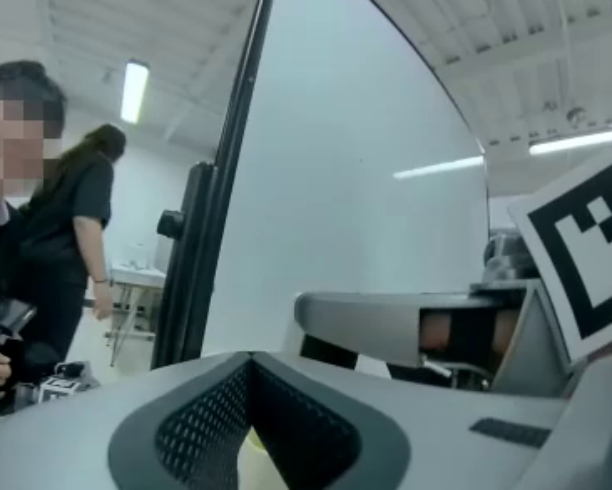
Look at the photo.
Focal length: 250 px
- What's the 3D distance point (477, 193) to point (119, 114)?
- 4.09 meters
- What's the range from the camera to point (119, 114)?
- 2.69 meters
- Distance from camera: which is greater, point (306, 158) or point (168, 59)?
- point (168, 59)
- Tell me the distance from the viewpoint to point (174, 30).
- 1.69 meters
